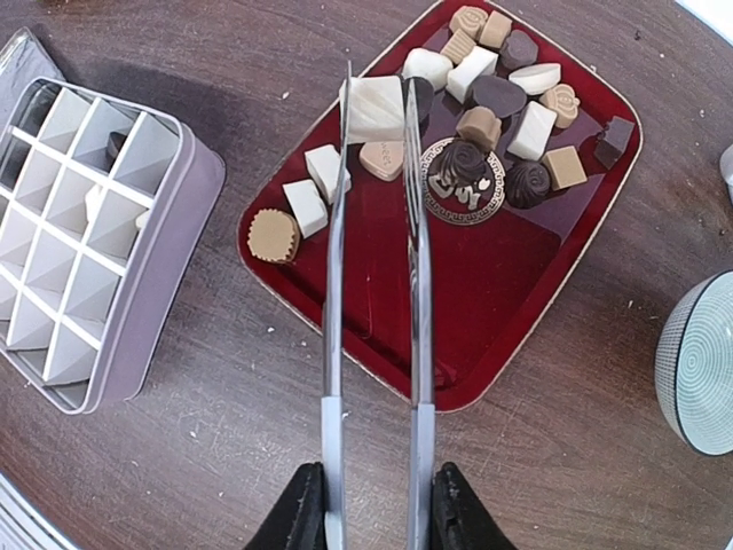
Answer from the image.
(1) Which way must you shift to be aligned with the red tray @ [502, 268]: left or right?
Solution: right
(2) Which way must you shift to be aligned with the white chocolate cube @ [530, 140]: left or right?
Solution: right
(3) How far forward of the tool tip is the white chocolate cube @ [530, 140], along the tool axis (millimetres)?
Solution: 163 millimetres
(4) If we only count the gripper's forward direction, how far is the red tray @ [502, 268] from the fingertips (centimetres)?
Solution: 14.2 centimetres
